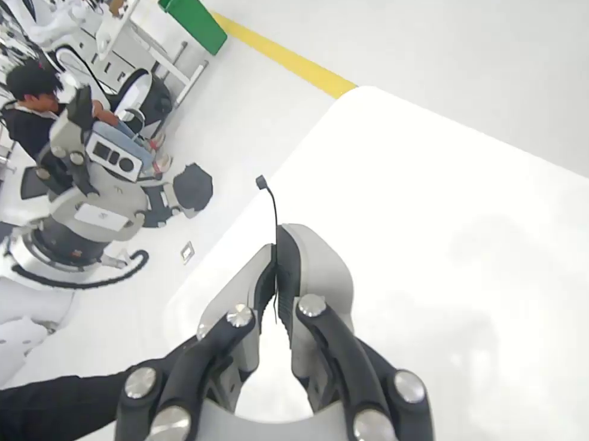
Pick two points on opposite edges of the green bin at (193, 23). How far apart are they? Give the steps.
Actual size: about 22.0 cm
Edge pixels: (183, 27), (203, 5)
Size in the image = sqrt((203 - 183)^2 + (27 - 5)^2) = 30 px
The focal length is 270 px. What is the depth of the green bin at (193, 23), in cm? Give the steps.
Depth = focal length * actual size / size in the image = 270 * 22.0 / 30 = 198.0 cm
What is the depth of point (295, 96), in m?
1.531
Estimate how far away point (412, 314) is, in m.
0.295
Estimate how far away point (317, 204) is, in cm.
41.2
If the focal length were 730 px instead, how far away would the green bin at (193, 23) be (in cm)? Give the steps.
Depth = focal length * actual size / size in the image = 730 * 22.0 / 30 = 535.3 cm
